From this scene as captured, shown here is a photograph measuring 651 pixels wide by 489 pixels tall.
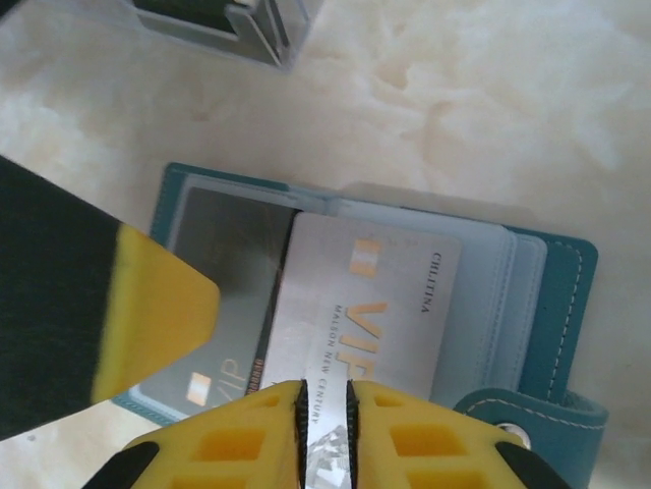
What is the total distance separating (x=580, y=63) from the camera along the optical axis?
12.0 centimetres

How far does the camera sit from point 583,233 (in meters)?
0.12

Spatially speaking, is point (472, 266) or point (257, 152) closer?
point (472, 266)

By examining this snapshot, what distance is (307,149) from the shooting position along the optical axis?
0.15 metres

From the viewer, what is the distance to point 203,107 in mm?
176

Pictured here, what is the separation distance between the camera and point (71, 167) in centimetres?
20.7

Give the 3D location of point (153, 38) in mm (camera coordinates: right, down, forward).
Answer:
(-84, -103, 194)

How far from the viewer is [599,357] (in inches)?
4.33

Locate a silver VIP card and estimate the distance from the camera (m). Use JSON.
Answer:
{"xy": [386, 295], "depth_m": 0.127}

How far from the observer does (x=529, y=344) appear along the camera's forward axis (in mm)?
111

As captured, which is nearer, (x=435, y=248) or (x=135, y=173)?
(x=435, y=248)

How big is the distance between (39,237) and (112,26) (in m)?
0.19

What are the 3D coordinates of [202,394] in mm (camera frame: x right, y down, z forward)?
(-46, 54, 149)

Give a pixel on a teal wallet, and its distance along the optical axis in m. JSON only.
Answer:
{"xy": [566, 295], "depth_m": 0.109}

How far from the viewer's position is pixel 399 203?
13.7 centimetres

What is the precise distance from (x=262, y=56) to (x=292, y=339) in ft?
0.37

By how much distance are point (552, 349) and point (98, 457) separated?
0.19m

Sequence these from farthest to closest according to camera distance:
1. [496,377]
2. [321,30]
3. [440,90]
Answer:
[321,30] > [440,90] > [496,377]

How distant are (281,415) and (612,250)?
102 millimetres
